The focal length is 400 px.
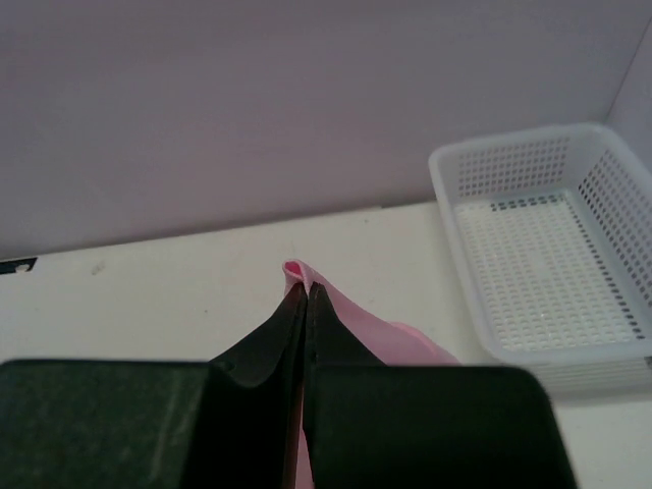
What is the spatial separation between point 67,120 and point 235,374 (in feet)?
2.077

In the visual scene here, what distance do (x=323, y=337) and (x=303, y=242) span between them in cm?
59.3

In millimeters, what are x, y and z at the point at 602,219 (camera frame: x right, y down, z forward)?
(403, -45, 576)

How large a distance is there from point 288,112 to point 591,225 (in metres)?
0.476

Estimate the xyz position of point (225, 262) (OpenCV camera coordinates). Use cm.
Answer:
(-17.4, 2.0, 69.1)

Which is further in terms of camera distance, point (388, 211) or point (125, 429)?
point (388, 211)

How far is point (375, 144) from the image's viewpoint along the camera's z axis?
1.982 ft

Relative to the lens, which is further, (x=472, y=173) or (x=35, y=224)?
(x=35, y=224)

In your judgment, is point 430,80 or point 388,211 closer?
point 430,80

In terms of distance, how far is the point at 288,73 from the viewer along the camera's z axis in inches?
20.17

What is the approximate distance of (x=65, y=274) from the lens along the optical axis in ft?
2.458

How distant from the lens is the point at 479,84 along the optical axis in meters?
0.531

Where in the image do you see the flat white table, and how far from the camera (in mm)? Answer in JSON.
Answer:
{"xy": [153, 294], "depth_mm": 680}

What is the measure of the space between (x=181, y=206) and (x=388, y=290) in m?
0.386

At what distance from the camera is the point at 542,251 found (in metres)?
0.583

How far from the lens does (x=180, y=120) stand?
0.563 meters

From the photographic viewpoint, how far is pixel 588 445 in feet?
1.432

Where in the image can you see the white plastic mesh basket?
(530, 144)

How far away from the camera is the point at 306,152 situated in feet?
2.009
